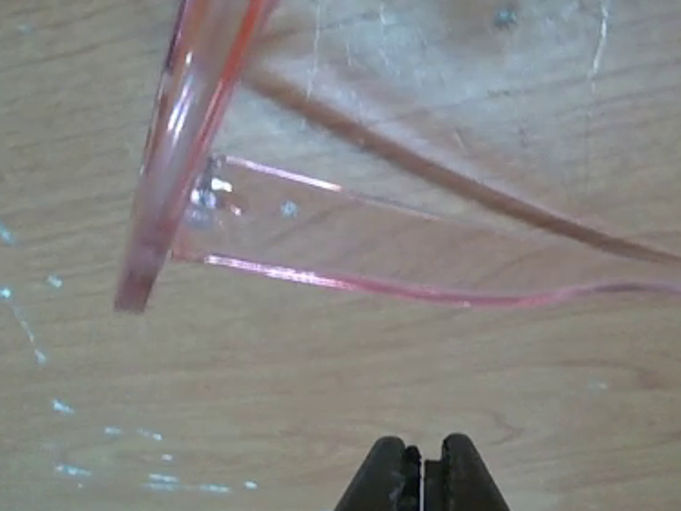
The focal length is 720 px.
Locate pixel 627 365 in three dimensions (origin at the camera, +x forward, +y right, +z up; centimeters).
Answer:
(16.1, 6.6, -2.6)

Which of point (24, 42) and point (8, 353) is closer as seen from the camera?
point (24, 42)

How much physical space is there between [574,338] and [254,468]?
0.13 m

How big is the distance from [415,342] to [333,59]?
7.9 cm

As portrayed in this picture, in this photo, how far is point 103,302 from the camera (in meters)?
0.17

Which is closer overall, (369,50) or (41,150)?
(369,50)

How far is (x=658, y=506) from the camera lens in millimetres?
220

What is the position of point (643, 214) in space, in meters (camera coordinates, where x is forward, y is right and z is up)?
(0.122, 0.054, 0.007)

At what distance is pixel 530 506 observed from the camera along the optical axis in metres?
0.23

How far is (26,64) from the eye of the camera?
120 millimetres

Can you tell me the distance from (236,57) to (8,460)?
0.715 feet

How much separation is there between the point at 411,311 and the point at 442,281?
0.01 meters

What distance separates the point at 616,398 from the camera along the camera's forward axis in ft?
0.57

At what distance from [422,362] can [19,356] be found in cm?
11.1

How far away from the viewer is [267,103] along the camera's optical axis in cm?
11.7

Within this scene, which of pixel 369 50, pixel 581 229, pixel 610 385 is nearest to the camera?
pixel 369 50

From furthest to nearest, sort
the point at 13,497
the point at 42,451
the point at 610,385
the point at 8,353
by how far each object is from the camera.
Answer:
the point at 13,497 > the point at 42,451 > the point at 8,353 > the point at 610,385

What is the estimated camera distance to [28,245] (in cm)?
16.2

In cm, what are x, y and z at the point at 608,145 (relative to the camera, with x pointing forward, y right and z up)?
(11.1, 4.3, 1.8)

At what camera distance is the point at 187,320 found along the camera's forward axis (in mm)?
175

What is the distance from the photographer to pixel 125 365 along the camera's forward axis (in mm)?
199

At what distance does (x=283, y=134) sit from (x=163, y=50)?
0.076 ft
